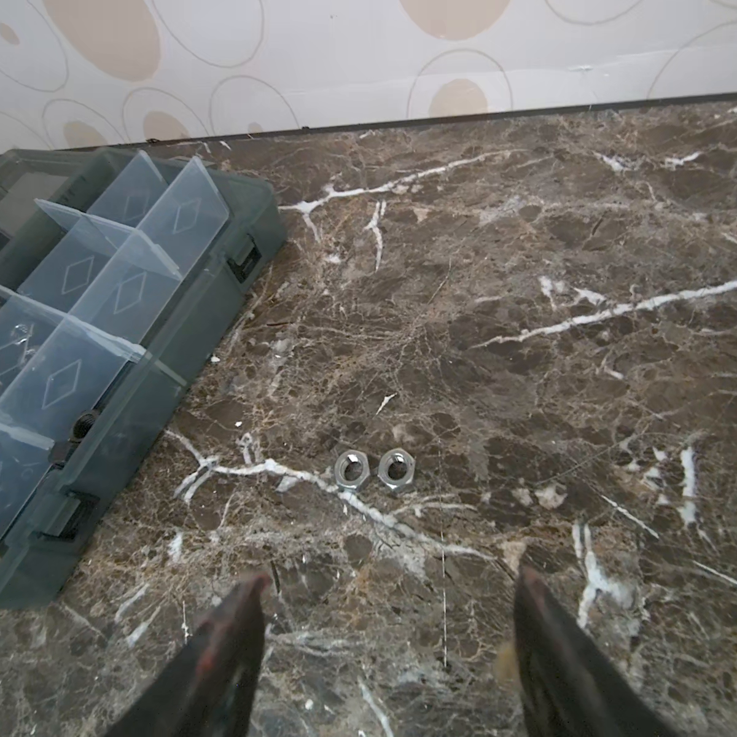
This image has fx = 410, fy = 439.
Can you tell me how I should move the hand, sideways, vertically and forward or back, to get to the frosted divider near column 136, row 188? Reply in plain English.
Seen from the gripper's frame, the fingertips reach the frosted divider near column 136, row 188 by moving 21.4 cm left, 5.7 cm up and 30.9 cm forward.

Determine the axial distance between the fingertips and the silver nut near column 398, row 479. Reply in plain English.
Ignoring sideways offset, the silver nut near column 398, row 479 is ahead of the fingertips along the tool axis by 12.5 cm.

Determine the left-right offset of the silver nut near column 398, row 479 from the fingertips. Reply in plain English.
The lateral offset of the silver nut near column 398, row 479 from the gripper fingertips is 0.5 cm right.

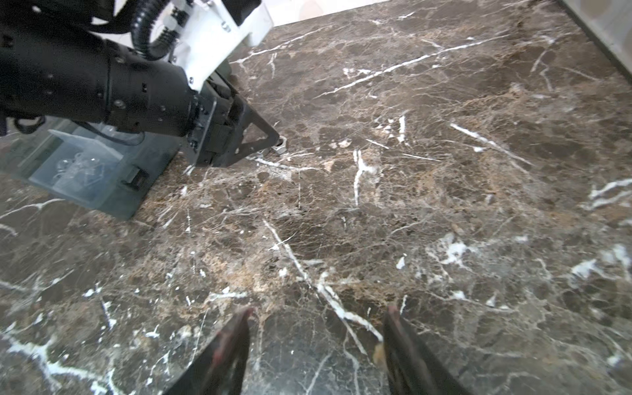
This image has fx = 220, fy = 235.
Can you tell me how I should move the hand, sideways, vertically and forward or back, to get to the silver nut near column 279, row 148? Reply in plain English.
Seen from the gripper's frame, the fingertips reach the silver nut near column 279, row 148 by moving 4.9 cm left, 0.9 cm up and 22.6 cm forward.

